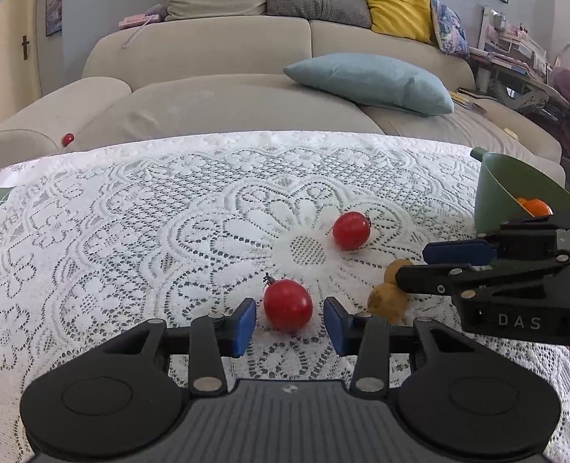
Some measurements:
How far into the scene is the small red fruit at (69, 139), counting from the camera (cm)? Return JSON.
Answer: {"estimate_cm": 47.4}
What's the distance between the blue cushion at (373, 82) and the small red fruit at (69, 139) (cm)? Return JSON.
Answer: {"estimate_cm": 75.5}
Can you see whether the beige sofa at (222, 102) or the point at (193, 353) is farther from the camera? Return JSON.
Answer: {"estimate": "beige sofa at (222, 102)"}
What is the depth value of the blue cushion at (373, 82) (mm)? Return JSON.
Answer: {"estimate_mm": 598}
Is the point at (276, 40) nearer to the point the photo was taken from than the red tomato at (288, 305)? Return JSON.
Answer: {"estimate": false}
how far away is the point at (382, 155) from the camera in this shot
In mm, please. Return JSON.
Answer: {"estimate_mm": 389}
